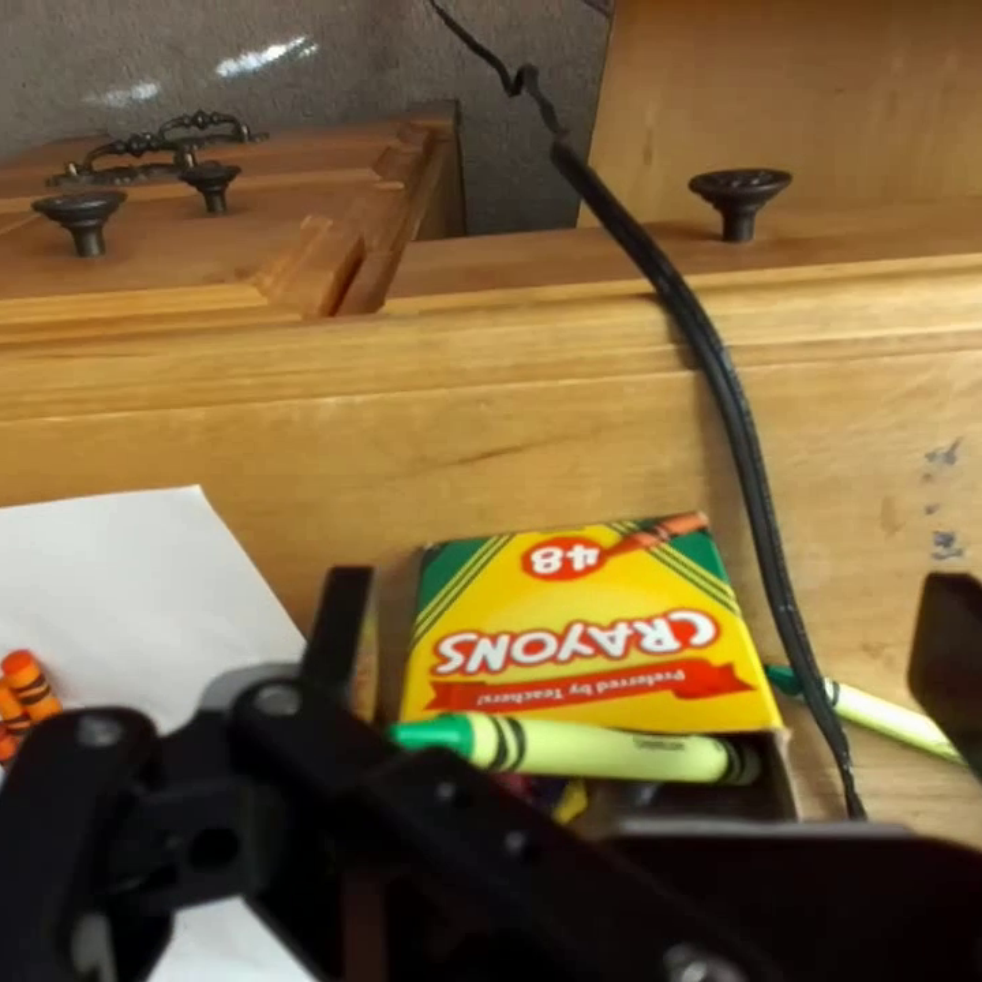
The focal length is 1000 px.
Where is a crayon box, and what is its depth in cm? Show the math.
Pixel: (581, 629)
Opposite edges: (414, 629), (762, 669)
Size in pixels = √((762 - 414)² + (669 - 629)²) = 350 px
Actual size ≈ 7.7 cm
Depth = focal length · actual size / size in pixels = 1000 · 7.7 / 350 = 22.0 cm
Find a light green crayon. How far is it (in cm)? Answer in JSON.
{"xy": [877, 713], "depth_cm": 27.6}
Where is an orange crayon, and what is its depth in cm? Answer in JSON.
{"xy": [23, 673], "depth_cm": 27.7}
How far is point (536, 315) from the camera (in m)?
0.247
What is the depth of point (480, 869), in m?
0.082
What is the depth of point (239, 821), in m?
0.113
